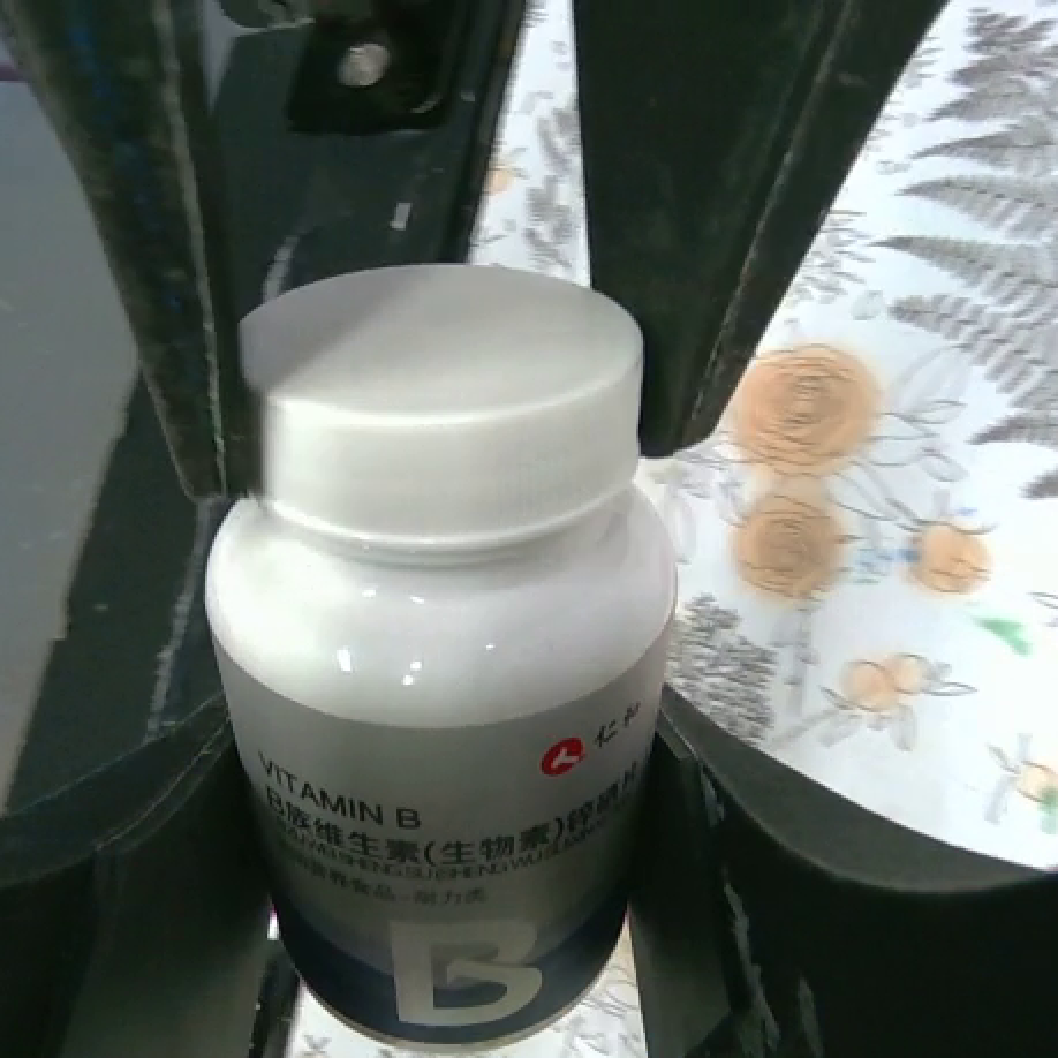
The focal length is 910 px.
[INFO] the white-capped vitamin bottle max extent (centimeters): 8.9
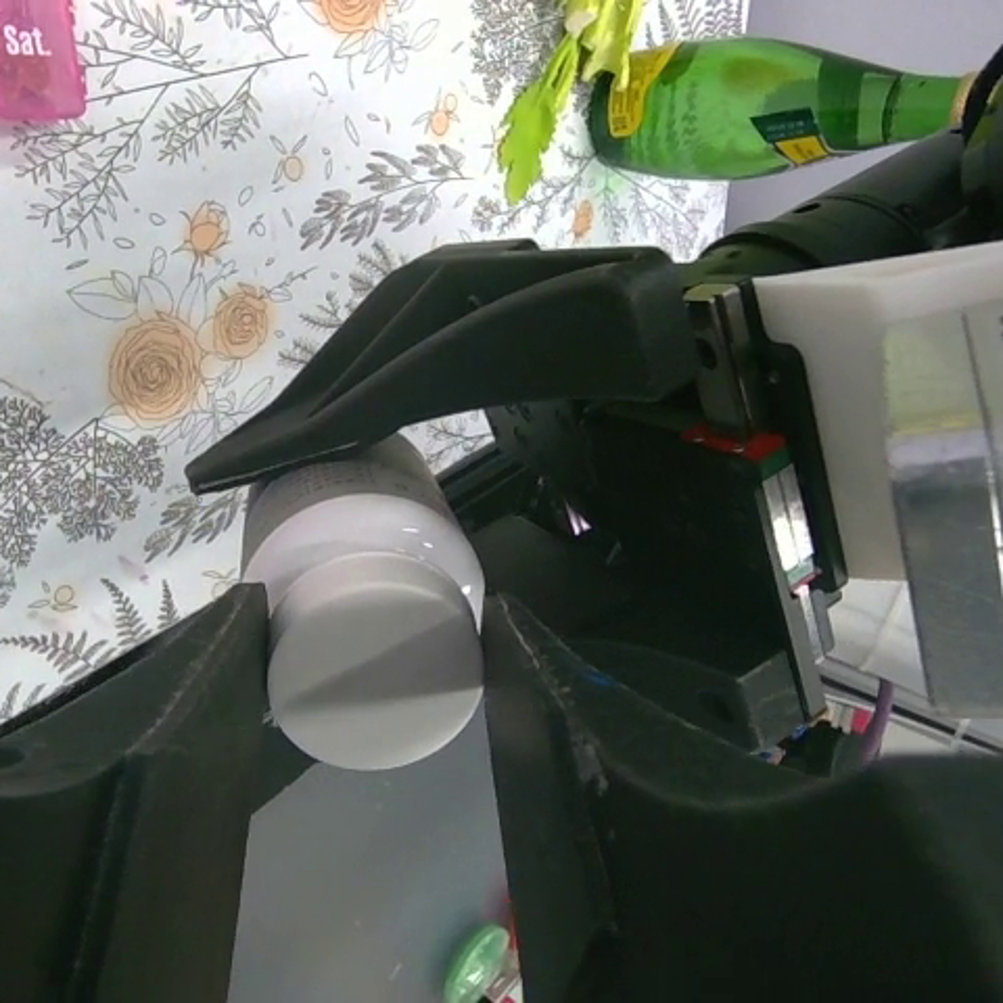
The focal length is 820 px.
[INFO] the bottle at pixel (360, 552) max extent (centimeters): 6.3
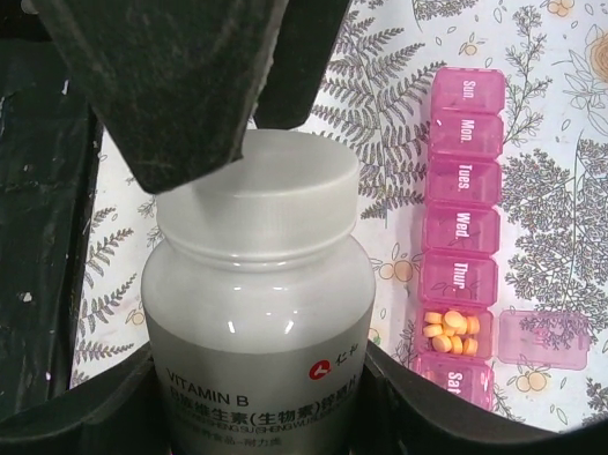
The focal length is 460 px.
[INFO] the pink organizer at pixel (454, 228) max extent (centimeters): 4.1
